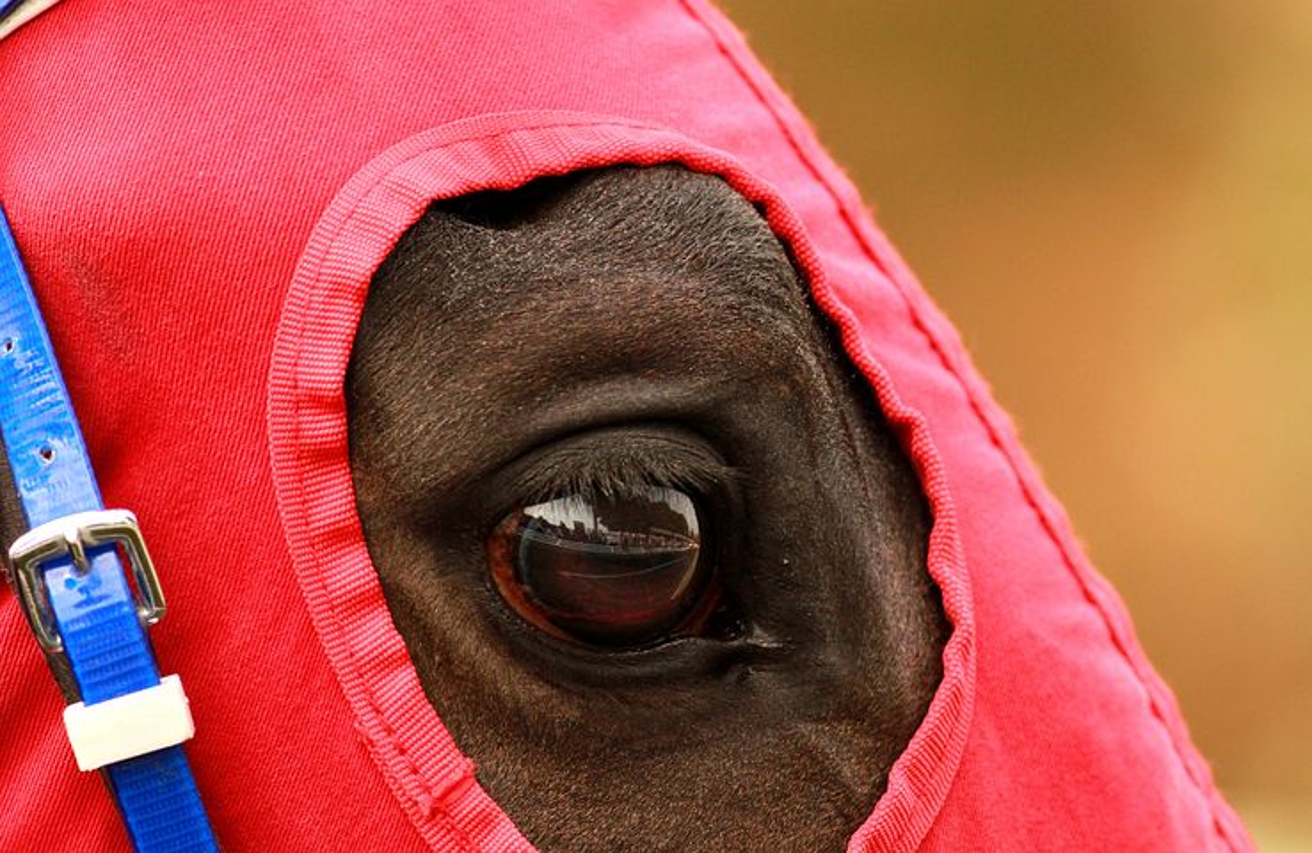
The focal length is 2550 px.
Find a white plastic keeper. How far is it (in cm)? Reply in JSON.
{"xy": [128, 724], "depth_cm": 50.6}
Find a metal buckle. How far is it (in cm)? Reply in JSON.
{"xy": [75, 550], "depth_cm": 50.4}
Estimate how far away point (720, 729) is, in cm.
53.6
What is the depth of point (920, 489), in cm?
57.0
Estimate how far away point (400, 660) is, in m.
0.524
